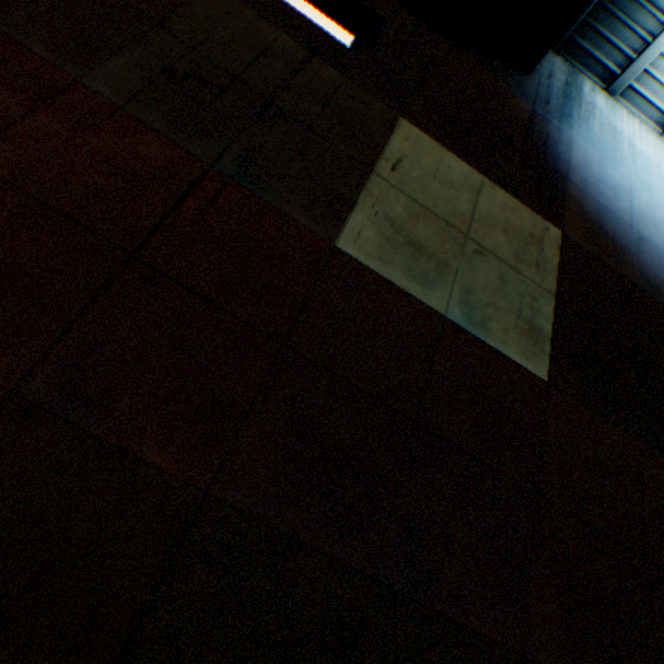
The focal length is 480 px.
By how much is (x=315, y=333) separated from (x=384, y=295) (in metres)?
1.07

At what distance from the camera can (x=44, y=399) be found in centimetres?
333

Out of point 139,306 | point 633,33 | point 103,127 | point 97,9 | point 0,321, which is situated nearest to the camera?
point 0,321

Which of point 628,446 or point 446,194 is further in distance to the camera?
point 446,194

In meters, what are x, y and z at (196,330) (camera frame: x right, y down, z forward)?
(-1.17, 0.00, 4.13)

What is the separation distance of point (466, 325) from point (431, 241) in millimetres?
1204

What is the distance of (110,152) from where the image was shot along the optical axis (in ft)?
15.3

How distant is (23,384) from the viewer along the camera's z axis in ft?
10.9

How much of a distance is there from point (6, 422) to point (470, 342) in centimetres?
451

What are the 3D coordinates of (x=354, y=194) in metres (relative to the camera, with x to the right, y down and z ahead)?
(0.26, -1.61, 5.96)

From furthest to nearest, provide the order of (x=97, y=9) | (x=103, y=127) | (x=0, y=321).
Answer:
(x=97, y=9) → (x=103, y=127) → (x=0, y=321)

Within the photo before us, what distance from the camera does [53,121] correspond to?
180 inches

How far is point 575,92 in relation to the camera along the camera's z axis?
1086 centimetres

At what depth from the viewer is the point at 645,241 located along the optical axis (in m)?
8.85

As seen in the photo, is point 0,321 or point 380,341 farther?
point 380,341

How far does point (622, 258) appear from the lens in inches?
322

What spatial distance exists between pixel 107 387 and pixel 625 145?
1140 centimetres

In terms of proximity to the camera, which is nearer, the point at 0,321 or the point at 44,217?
the point at 0,321

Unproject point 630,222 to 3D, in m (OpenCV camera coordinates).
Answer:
(5.31, -1.91, 8.97)

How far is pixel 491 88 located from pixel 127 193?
7.25m

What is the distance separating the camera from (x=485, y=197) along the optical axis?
7226 mm

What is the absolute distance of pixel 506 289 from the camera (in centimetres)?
637

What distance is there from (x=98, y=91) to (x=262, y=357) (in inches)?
127
